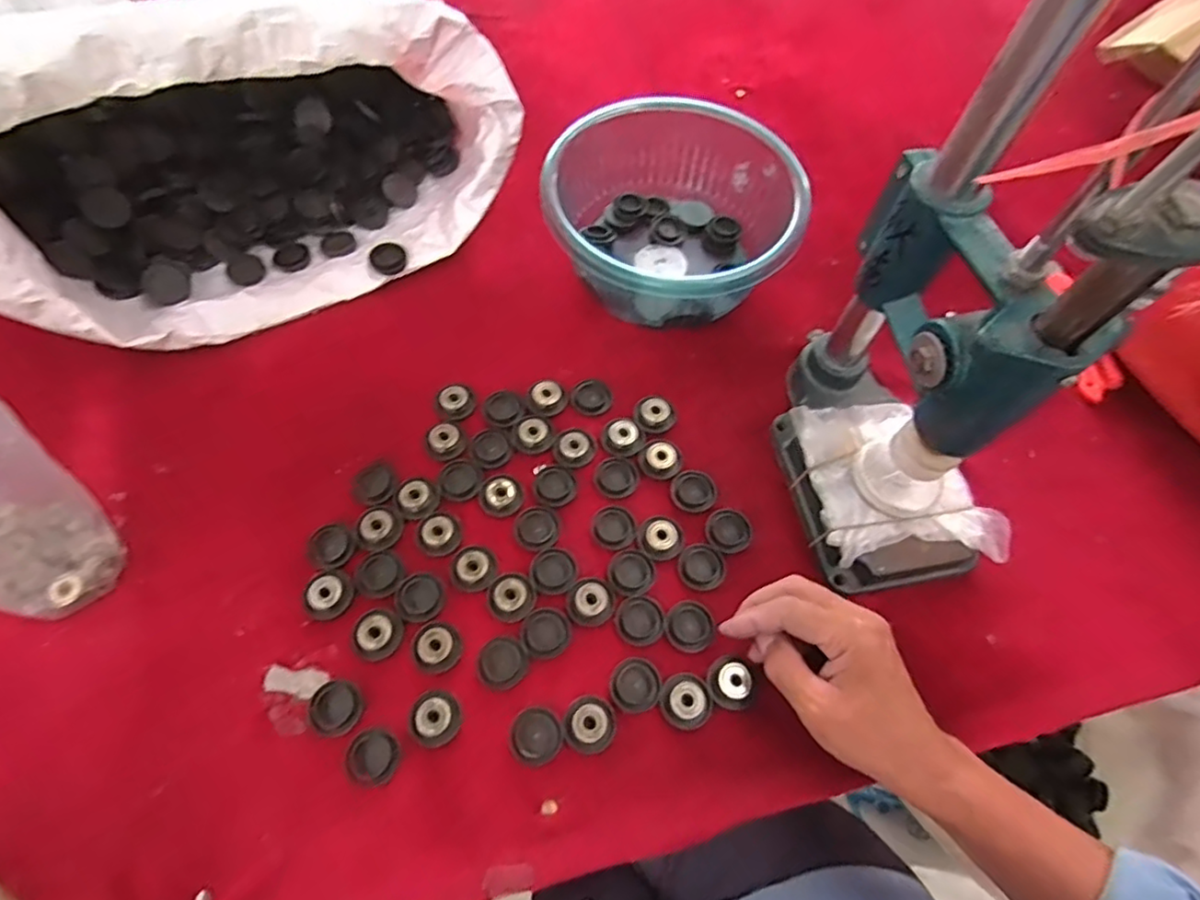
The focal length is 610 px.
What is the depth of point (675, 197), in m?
0.482
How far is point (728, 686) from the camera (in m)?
0.393
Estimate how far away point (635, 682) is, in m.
0.394
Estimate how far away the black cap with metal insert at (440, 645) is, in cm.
40.0
